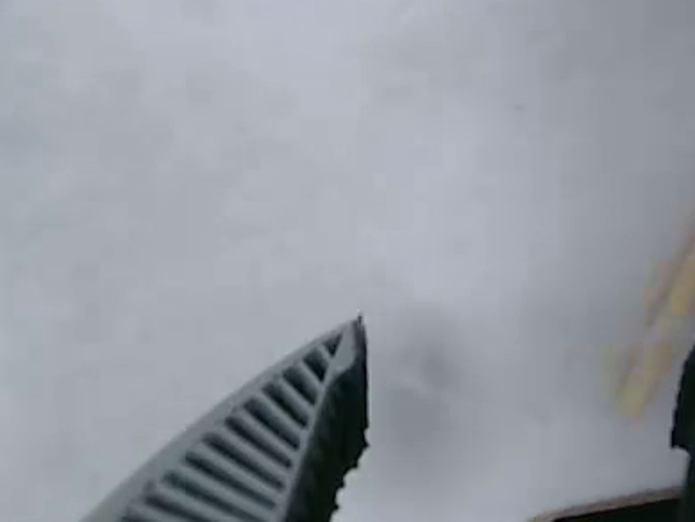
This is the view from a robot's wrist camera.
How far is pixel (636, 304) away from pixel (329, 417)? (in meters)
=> 0.072 m
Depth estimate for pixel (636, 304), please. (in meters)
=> 0.150 m
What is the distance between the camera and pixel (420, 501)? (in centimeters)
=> 17.8 cm
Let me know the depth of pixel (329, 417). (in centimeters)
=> 10.9 cm
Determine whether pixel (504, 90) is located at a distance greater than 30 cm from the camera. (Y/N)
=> N
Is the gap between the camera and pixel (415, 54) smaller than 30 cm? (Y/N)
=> Y
